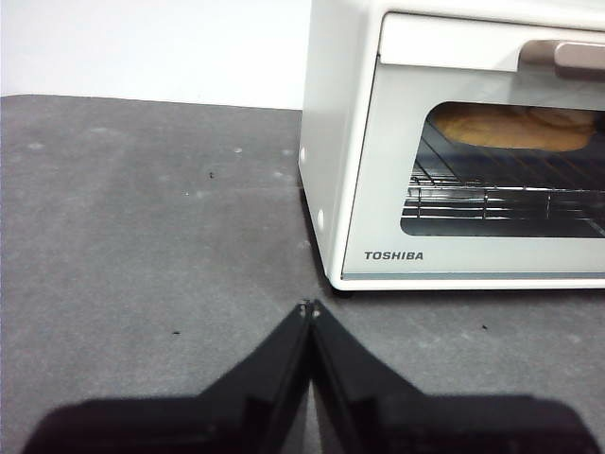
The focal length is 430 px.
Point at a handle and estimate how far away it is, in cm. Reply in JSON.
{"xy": [572, 59], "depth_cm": 20.7}
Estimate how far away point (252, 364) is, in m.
0.090
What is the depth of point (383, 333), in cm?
29.9
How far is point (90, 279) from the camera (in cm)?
32.0
